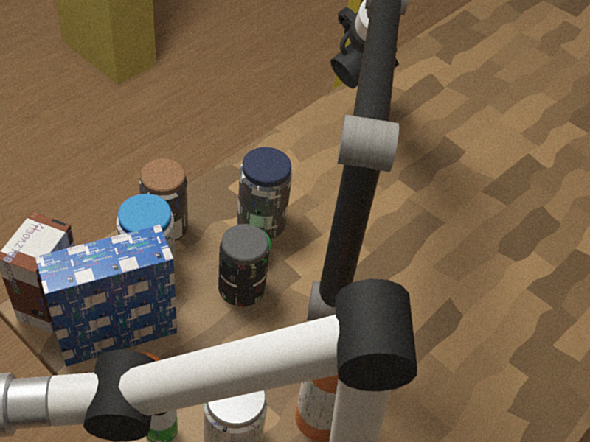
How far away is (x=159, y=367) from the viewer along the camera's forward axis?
736mm

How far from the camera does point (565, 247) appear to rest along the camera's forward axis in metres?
1.350

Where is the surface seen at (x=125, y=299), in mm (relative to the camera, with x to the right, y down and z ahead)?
(-236, 109, 1037)

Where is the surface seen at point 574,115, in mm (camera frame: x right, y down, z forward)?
(595, -226, 1589)

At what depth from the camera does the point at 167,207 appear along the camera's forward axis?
1.143 m

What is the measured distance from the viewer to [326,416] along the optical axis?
3.303 feet

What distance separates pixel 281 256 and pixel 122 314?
31.5 cm

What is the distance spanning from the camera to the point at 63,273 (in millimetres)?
979

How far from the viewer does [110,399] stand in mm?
745

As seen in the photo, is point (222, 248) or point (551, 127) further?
point (551, 127)

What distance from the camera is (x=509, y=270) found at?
1303mm

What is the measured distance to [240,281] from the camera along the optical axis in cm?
114.0

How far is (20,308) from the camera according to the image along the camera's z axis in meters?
1.113

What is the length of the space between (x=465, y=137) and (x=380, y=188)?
24.4 centimetres

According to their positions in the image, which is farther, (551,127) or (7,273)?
(551,127)

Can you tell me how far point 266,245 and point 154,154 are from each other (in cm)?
140.9

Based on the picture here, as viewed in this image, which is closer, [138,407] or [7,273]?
[138,407]

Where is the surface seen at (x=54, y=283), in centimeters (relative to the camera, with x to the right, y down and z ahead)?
(-31.3, 8.2, 96.8)

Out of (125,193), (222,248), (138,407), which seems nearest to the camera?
(138,407)

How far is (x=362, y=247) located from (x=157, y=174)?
0.377 metres

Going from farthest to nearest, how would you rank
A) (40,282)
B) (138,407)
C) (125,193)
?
1. (125,193)
2. (40,282)
3. (138,407)

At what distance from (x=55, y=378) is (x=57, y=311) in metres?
0.239

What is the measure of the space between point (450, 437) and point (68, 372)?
0.571 m
